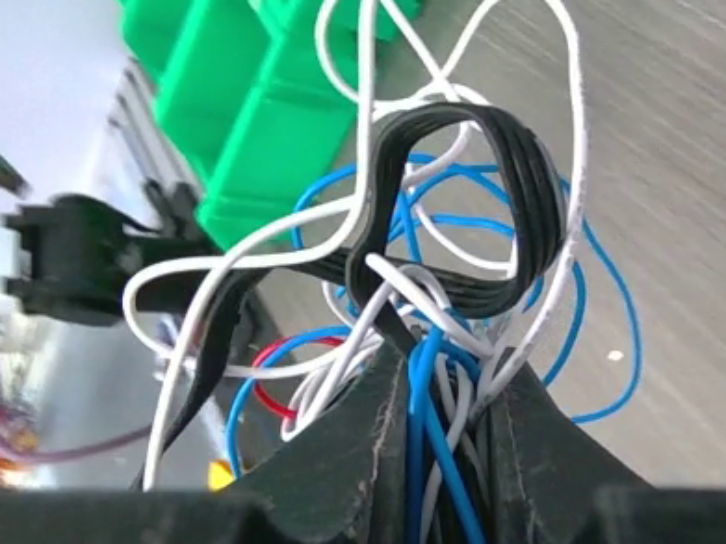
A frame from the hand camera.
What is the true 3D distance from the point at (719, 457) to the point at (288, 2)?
32.8 centimetres
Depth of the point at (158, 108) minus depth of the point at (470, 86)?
15.6 centimetres
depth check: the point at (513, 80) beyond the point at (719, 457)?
yep
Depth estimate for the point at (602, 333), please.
36.1 centimetres
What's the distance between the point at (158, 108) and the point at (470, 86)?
25.9 centimetres
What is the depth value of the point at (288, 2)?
45.8 centimetres
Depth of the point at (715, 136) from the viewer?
31.9 centimetres
